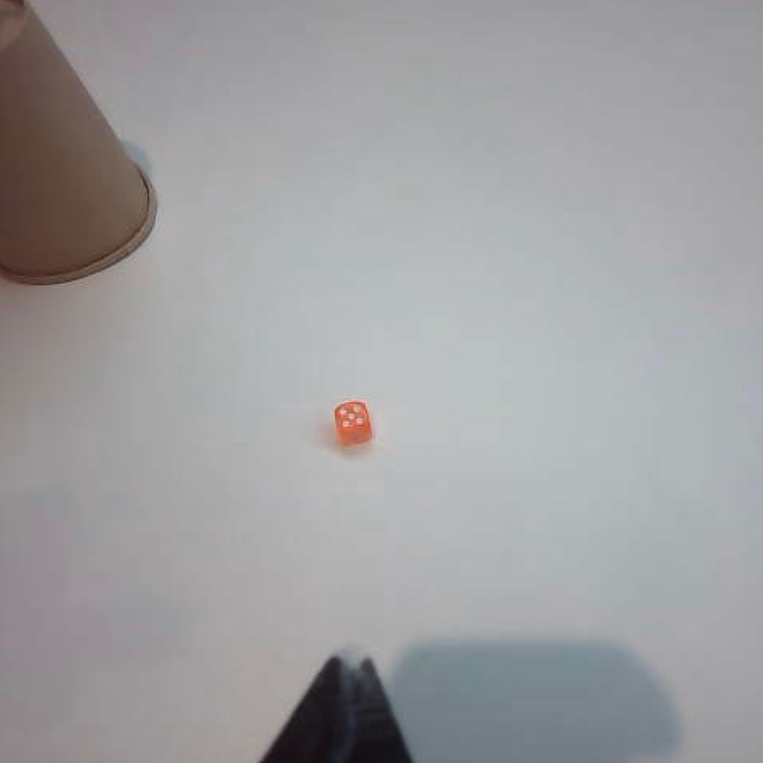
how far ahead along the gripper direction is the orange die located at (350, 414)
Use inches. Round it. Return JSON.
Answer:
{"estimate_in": 6}
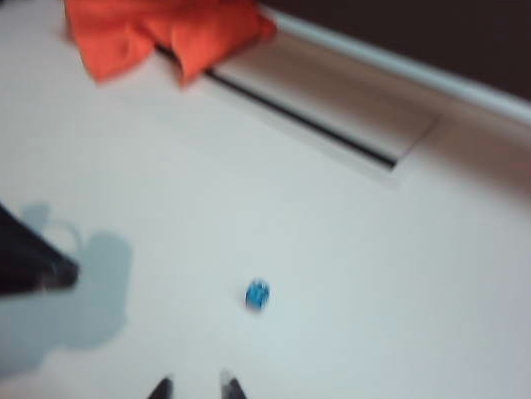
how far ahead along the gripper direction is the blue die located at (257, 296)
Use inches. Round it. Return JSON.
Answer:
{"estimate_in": 6}
